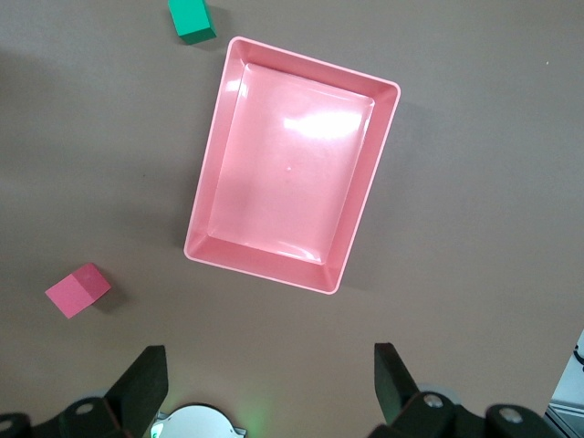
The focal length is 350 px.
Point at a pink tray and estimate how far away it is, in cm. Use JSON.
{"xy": [301, 123], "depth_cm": 58.2}
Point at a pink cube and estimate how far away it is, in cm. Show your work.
Position in the image: (84, 286)
Endpoints: (68, 276), (89, 305)
Apparent span = sqrt((89 - 68)^2 + (305 - 276)^2) = 36 px
Actual span: about 5.9 cm
Distance from the camera = focal length * actual span / apparent span = 350 * 5.9 / 36 = 57.4 cm
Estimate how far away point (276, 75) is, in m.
0.564
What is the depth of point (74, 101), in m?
0.573
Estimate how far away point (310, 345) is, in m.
0.674
